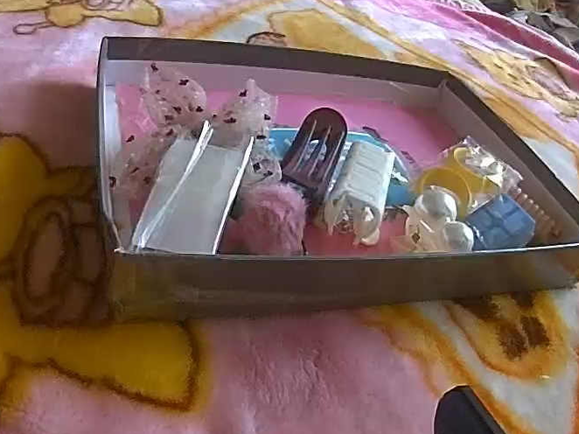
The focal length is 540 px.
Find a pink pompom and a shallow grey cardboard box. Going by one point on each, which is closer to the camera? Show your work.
Pink pompom: pixel (268, 228), depth: about 24.4 cm
Shallow grey cardboard box: pixel (152, 283), depth: about 21.6 cm
Depths: 21.6 < 24.4
Closer: shallow grey cardboard box
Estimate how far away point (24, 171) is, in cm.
29.1
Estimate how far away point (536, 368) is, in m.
0.256
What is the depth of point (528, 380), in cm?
24.9
